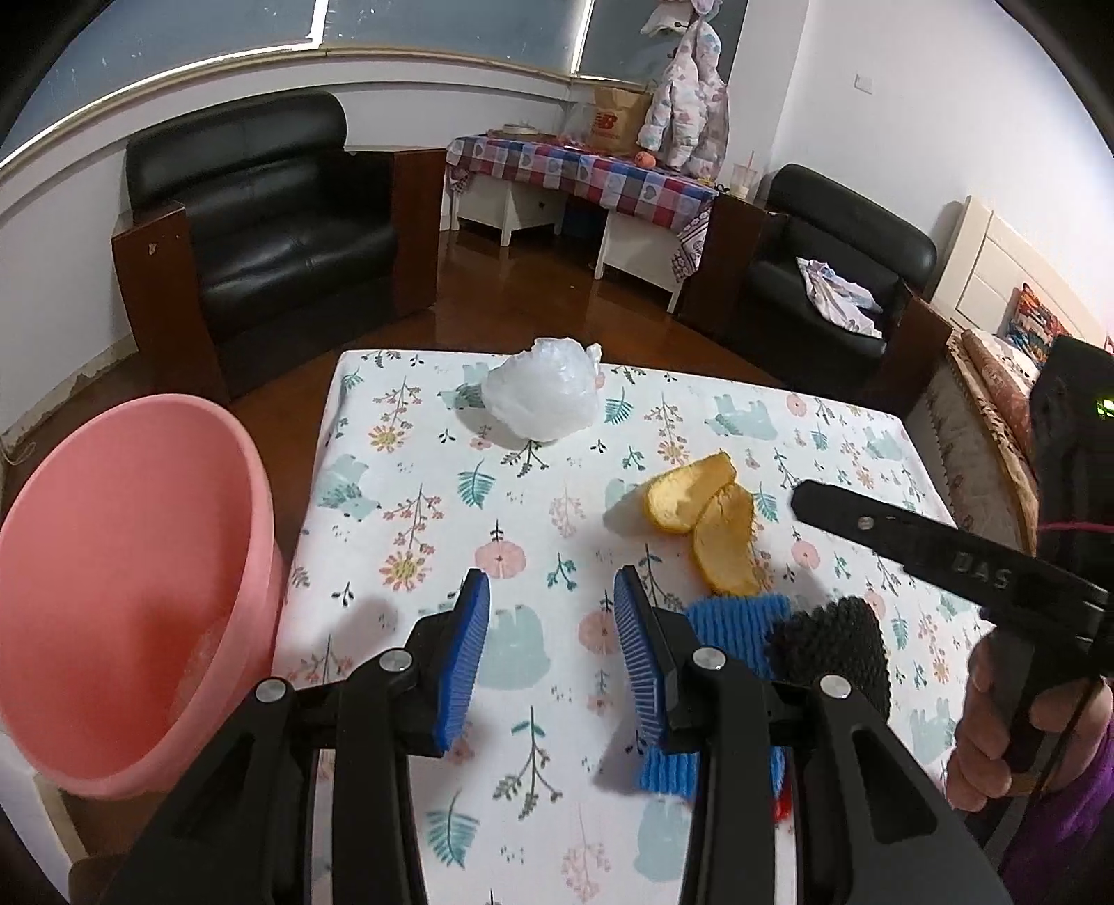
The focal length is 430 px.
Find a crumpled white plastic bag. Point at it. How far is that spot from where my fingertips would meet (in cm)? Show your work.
Where the fingertips would meet: pixel (553, 585), depth: about 13.1 cm
Crumpled white plastic bag: pixel (547, 394), depth: about 21.7 cm
Ahead = object depth - fingertip depth = 21.7 - 13.1 = 8.6 cm
Right of the fingertips: about -0.3 cm
Down from the fingertips: about -7.5 cm
Straight-line distance = sqrt(ahead^2 + right^2 + down^2) = sqrt(8.6^2 + (-0.3)^2 + (-7.5)^2) = 11.4 cm
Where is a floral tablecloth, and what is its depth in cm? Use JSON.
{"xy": [432, 488], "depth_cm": 21.3}
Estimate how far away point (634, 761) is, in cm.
14.0
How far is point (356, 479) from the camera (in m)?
0.20
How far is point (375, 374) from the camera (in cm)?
25.2
